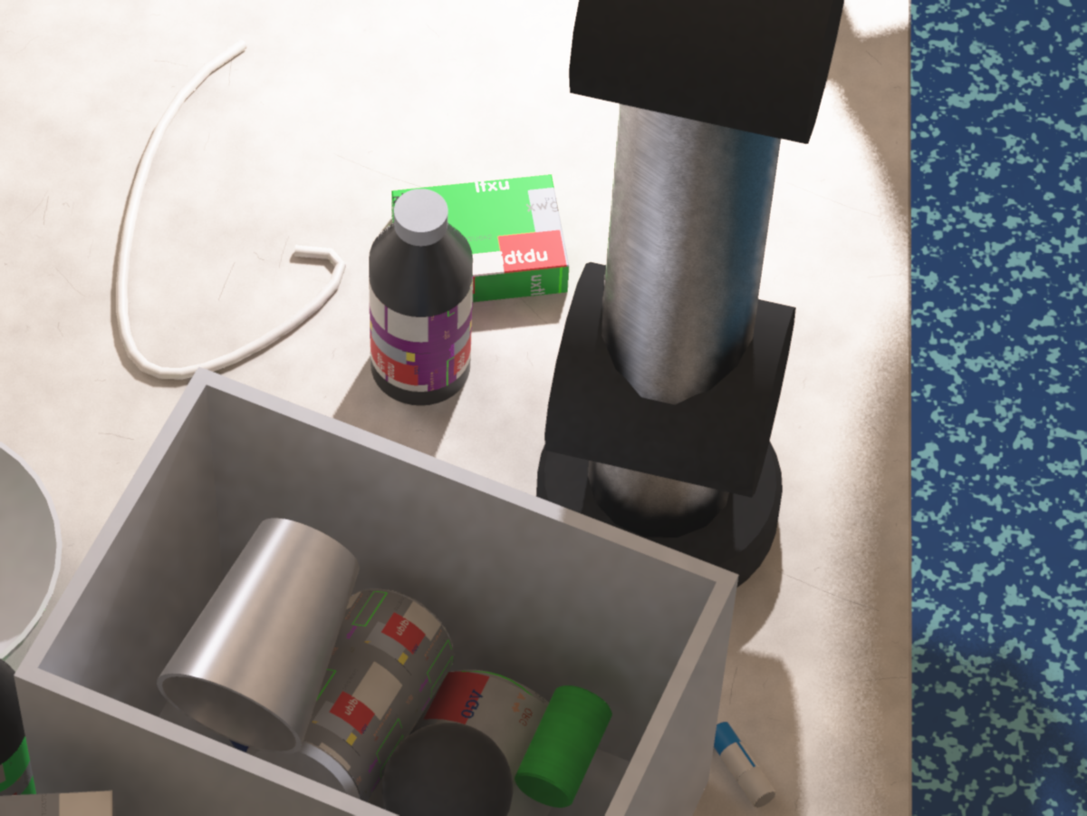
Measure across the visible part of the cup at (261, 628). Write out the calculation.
True span ≈ 6.6 cm
Endpoints: (209, 602), (328, 662)
Span in pixels = sqrt((328 - 209)^2 + (662 - 602)^2) = 133 px
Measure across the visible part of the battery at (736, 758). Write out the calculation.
True span ≈ 5.0 cm
Endpoints: (716, 729), (767, 803)
Span in pixels = sqrt((767 - 716)^2 + (803 - 729)^2) = 90 px
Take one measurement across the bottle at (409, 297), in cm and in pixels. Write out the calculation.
True span ≈ 5.9 cm
Endpoints: (369, 297), (472, 297)
Span in pixels = 472 - 369 = 103 px
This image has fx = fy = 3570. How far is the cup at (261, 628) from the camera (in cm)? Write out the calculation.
Distance from the camera = focal length * true span / span in pixels = 3570 * 6.6 / 133 = 177.2 cm
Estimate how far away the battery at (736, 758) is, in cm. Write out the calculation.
Distance from the camera = focal length * true span / span in pixels = 3570 * 5.0 / 90 = 198.3 cm
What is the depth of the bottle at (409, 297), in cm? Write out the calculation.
Distance from the camera = focal length * true span / span in pixels = 3570 * 5.9 / 103 = 204.5 cm
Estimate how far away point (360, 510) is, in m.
1.870
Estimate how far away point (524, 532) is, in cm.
181.7
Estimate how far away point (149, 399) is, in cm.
209.1
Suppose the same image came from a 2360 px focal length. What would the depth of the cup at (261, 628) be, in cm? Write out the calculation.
Distance from the camera = focal length * true span / span in pixels = 2360 * 6.6 / 133 = 117.1 cm
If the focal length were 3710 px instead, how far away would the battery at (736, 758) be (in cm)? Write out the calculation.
Distance from the camera = focal length * true span / span in pixels = 3710 * 5.0 / 90 = 206.1 cm
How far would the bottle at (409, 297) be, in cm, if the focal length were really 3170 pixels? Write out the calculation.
Distance from the camera = focal length * true span / span in pixels = 3170 * 5.9 / 103 = 181.6 cm
